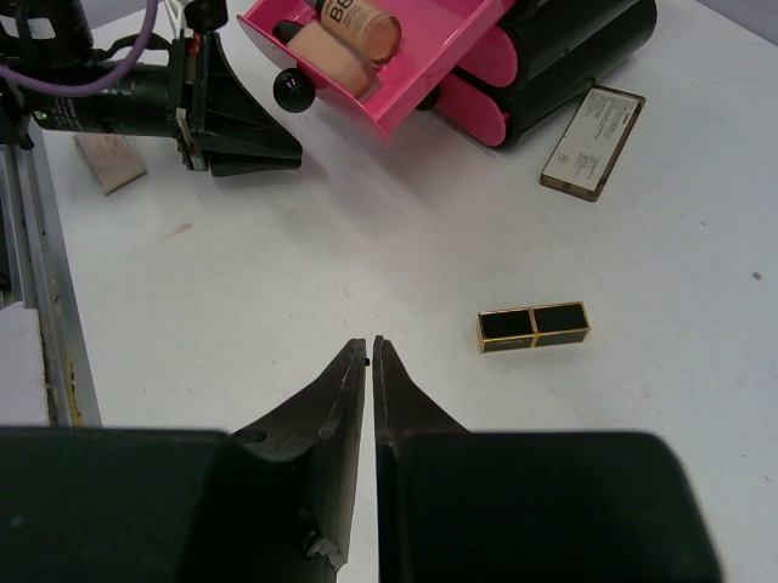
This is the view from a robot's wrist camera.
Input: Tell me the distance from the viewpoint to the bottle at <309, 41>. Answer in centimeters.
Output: It's about 34.0 cm away.
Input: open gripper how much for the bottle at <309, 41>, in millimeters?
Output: I'd estimate 25 mm.
